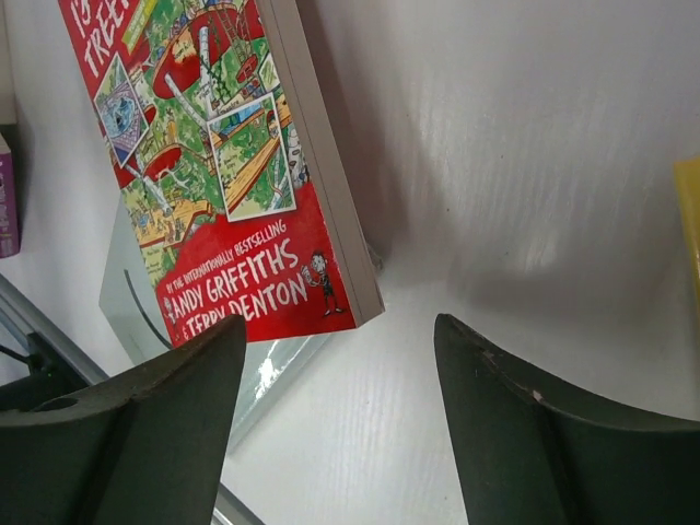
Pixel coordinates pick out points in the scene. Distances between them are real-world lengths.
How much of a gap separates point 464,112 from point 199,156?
10.2cm

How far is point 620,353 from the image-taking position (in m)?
0.123

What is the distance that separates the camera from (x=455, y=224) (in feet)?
0.477

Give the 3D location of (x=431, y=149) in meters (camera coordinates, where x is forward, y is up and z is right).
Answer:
(0.144, 0.039, 0.027)

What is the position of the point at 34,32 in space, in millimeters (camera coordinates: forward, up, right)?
(317, 175, -236)

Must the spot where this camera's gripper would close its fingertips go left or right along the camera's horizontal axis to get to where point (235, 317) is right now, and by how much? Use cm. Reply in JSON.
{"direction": "left", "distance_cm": 3.3}

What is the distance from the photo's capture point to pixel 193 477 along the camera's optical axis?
9.7cm

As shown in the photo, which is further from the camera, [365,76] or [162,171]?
[162,171]

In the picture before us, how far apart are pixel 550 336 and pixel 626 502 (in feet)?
0.285

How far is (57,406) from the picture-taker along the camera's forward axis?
7.2 centimetres

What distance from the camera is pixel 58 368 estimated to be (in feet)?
1.565

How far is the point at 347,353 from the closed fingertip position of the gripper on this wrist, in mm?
50

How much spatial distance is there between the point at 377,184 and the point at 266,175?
4.1 cm

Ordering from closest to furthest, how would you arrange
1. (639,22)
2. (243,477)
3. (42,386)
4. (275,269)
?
1. (639,22)
2. (275,269)
3. (243,477)
4. (42,386)

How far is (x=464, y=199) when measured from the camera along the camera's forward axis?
14.1cm

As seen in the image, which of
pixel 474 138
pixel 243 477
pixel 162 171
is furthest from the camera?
pixel 243 477

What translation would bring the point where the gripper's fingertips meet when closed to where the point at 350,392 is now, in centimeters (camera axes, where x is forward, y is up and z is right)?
(5.1, -3.9, 0.4)

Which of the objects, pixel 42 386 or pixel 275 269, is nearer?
pixel 275 269

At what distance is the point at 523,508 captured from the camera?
7.6 cm

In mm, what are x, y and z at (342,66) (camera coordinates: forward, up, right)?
(157, 74, -3)

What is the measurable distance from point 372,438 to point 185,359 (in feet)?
0.412

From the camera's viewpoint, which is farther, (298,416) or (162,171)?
(298,416)

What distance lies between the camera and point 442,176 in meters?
0.144

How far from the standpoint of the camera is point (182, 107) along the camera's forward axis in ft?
0.554

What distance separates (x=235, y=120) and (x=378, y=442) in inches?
5.90

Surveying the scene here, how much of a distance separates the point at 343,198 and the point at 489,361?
2.79 inches

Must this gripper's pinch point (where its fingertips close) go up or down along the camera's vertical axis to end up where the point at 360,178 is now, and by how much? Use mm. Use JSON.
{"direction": "up", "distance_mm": 54}
